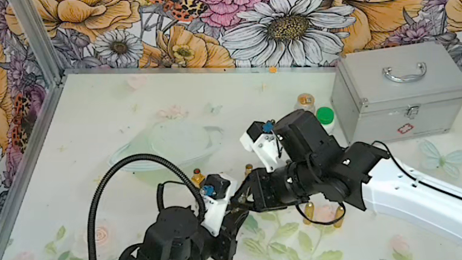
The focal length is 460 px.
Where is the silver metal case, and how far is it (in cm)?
(417, 92), 101.8 cm
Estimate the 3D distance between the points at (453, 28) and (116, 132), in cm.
88.9
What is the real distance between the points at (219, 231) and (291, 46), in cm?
64.4
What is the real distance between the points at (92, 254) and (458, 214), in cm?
46.4
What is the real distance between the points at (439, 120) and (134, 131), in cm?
72.3
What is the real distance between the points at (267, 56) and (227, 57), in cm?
10.9
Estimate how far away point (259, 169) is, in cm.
71.9
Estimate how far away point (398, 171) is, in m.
0.58
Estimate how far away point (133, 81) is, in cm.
123.2
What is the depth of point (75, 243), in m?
0.93
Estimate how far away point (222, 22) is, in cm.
115.8
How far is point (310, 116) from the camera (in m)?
0.65
